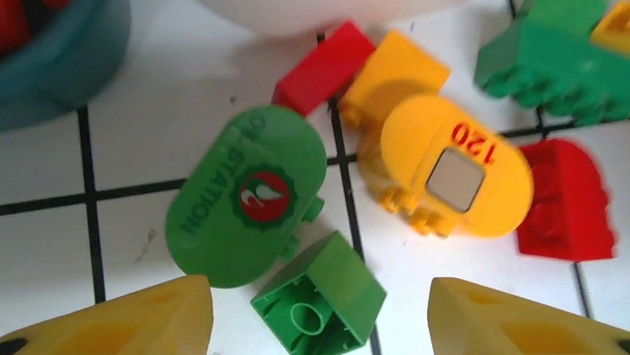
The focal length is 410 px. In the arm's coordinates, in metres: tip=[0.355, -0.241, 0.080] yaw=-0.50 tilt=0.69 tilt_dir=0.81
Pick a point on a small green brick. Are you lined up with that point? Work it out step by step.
Small green brick: pixel (318, 299)
Spot straight below the gripper: (289, 274)
Offset right in the image ~ 0.011 m
Offset up in the image ~ -0.009 m
Image right, in the arm's axes = (cos(yaw), sin(yaw)) = (cos(-0.50), sin(-0.50)) = (0.878, -0.479)
Image up, in the arm's axes = (-sin(yaw), cos(yaw)) = (0.479, 0.878)
Move = offset right * image right + offset up * image up = 0.011 * (0.878, -0.479) + (-0.009) * (0.479, 0.878) = (0.005, -0.013) m
New position = tip + move = (0.355, -0.241) + (0.005, -0.013) = (0.360, -0.254) m
Distance to move = sqrt(0.005**2 + (-0.013)**2) = 0.014 m
Lined up (within 0.02 m)? 0.014 < 0.02, so yes
